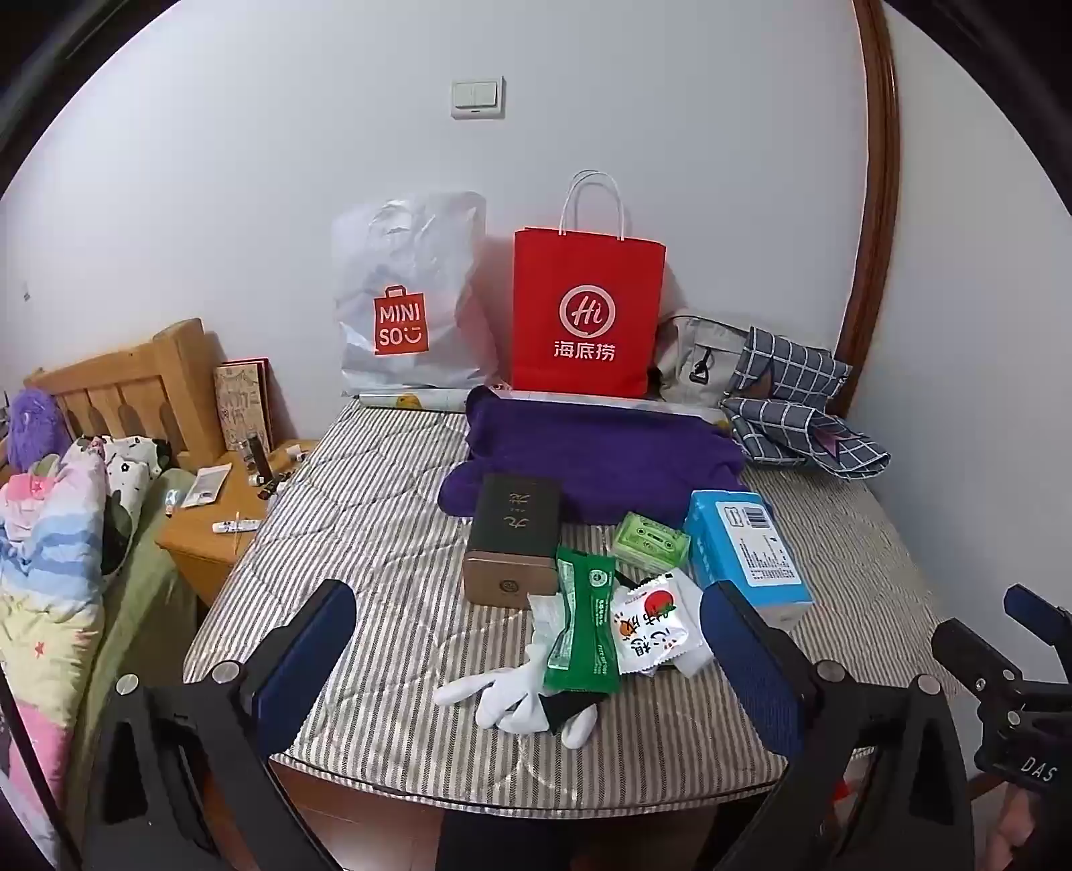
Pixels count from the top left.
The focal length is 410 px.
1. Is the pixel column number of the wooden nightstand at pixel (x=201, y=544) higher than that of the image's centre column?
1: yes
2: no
2
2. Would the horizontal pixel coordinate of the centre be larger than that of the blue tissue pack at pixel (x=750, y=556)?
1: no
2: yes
1
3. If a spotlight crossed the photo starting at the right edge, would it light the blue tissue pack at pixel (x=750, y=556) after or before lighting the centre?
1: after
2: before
2
